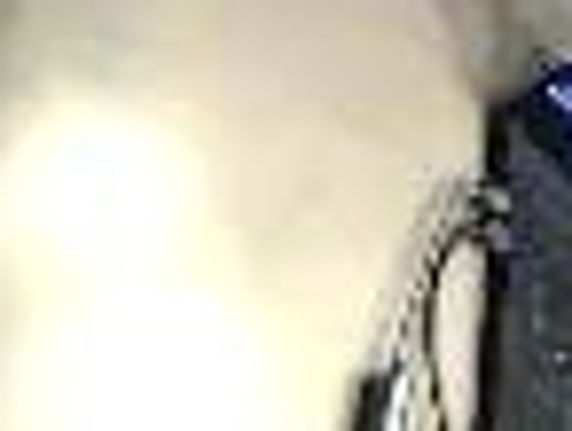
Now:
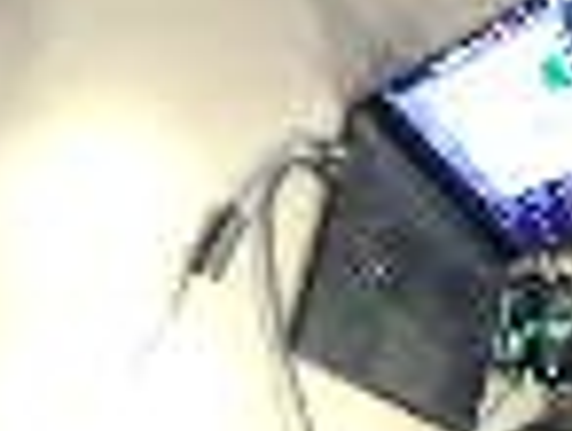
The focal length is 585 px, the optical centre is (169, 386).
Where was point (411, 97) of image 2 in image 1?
out of view
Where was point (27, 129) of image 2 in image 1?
[12, 404]
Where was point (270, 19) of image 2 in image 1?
[370, 0]
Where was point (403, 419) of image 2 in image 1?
out of view
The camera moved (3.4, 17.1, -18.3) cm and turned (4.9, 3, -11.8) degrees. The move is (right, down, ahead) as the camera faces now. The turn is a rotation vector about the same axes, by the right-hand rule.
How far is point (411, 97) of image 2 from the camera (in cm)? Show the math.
In image 1: out of view, so can't triangulate
Depth by eye ≈ 48.7 cm
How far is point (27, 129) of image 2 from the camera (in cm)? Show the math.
In image 1: (12, 404)
Lens distortion: too large to triangulate
Depth by eye ≈ 34.6 cm
